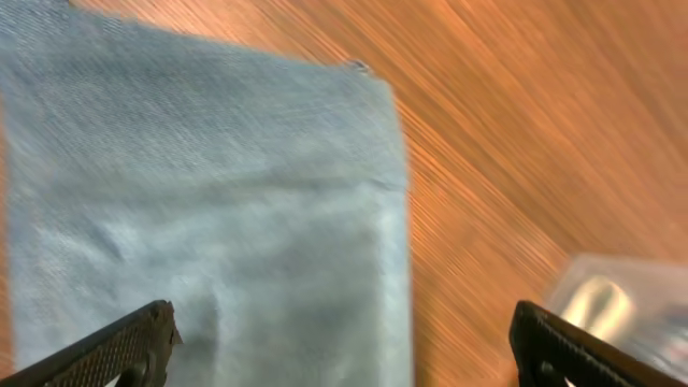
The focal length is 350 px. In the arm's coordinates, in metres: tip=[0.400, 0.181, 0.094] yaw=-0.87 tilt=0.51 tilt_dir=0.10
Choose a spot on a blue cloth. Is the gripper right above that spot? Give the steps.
Blue cloth: at (194, 171)
Spot straight below the gripper: (285, 245)
Error right in the image: about -0.048 m
Error up in the image: about 0.041 m
Image right, in the arm's axes = (cos(yaw), sin(yaw)) = (cos(-0.87), sin(-0.87)) = (0.645, -0.764)
Image up, in the arm's axes = (-sin(yaw), cos(yaw)) = (0.764, 0.645)
Move = error right * image right + error up * image up = -0.048 * (0.645, -0.764) + 0.041 * (0.764, 0.645) = (0.000, 0.063) m
New position = tip + move = (0.400, 0.181) + (0.000, 0.063) = (0.400, 0.244) m
Length of the move = sqrt(0.000^2 + 0.063^2) = 0.063 m
Lined up (within 0.02 m)? 0.063 >= 0.02, so no
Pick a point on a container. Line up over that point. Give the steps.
Container: at (613, 306)
Spot straight below the gripper: (285, 245)
Error right in the image: about 0.215 m
Error up in the image: about -0.046 m
Image right, in the arm's axes = (cos(yaw), sin(yaw)) = (cos(-0.87), sin(-0.87)) = (0.645, -0.764)
Image up, in the arm's axes = (-sin(yaw), cos(yaw)) = (0.764, 0.645)
Move = error right * image right + error up * image up = 0.215 * (0.645, -0.764) + (-0.046) * (0.764, 0.645) = (0.104, -0.194) m
New position = tip + move = (0.400, 0.181) + (0.104, -0.194) = (0.504, -0.013) m
Length of the move = sqrt(0.104^2 + (-0.194)^2) = 0.220 m
Lined up already (within 0.02 m)? 0.220 >= 0.02, so no
